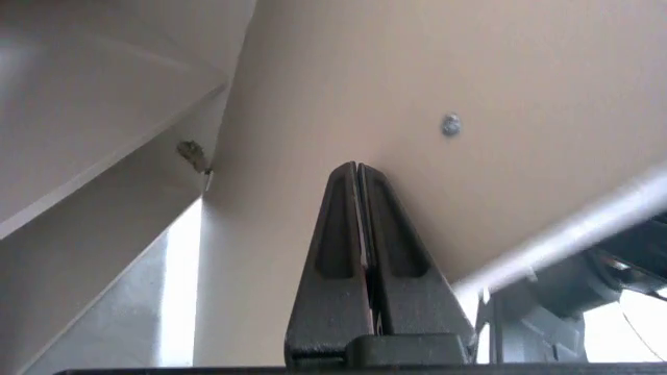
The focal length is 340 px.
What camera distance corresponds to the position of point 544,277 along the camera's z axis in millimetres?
381

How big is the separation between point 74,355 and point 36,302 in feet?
0.700

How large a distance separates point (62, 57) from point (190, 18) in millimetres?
159

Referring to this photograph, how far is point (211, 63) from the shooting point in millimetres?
463

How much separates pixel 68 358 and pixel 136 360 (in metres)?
0.101

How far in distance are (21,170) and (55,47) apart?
16.2cm

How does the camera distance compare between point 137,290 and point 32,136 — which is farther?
point 137,290

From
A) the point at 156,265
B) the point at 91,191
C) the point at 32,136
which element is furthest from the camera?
the point at 156,265

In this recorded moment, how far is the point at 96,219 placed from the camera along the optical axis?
49.4 cm

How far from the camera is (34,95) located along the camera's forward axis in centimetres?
29.4

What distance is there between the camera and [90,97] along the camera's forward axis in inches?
12.89

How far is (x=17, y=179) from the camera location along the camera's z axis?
0.247 metres

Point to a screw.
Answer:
(449, 124)

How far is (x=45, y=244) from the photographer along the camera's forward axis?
0.445 metres

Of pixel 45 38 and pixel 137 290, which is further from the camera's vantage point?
pixel 137 290

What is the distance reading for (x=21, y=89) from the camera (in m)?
0.292

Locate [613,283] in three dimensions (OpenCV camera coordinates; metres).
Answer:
(0.283, 0.093, 0.339)

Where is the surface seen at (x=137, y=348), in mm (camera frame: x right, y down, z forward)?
(-355, 283, 609)
